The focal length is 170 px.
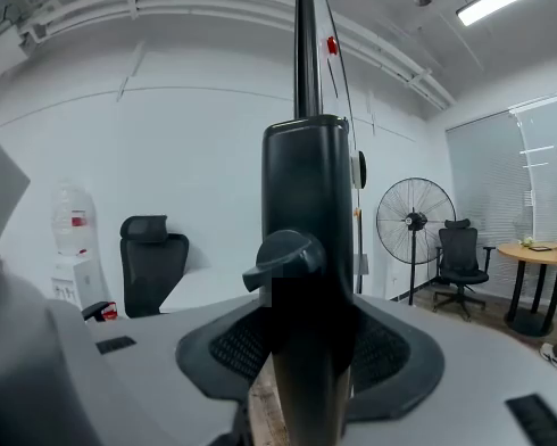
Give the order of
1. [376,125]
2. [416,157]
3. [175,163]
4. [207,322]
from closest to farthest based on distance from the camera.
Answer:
[207,322], [175,163], [376,125], [416,157]

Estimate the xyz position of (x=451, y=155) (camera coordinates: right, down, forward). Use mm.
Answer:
(2517, -976, 1619)

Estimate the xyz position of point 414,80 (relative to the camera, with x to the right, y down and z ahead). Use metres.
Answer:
(1.549, -1.706, 1.229)

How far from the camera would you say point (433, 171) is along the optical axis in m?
1.909

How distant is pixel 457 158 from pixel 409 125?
889 millimetres

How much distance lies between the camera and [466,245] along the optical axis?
1.365 metres

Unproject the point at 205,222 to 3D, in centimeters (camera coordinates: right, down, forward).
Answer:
(-52.7, 0.0, 121.7)

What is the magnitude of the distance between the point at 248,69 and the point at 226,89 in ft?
1.016

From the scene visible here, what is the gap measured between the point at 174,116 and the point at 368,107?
2.014 m

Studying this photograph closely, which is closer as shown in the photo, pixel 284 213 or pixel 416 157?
pixel 284 213

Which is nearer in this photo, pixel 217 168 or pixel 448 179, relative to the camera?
pixel 217 168

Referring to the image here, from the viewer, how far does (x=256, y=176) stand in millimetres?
1294

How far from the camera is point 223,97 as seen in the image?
1.204 metres

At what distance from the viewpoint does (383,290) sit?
5.473ft

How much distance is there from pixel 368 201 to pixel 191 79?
2.017 meters

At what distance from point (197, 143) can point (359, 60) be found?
7.667 ft

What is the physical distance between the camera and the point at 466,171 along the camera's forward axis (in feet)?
4.745

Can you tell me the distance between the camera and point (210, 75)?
1.166 metres

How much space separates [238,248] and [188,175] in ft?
2.099

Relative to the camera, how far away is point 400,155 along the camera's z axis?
5.604ft

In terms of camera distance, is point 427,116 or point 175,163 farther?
point 427,116

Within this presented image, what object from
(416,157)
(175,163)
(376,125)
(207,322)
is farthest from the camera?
(416,157)

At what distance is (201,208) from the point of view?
1.209 metres
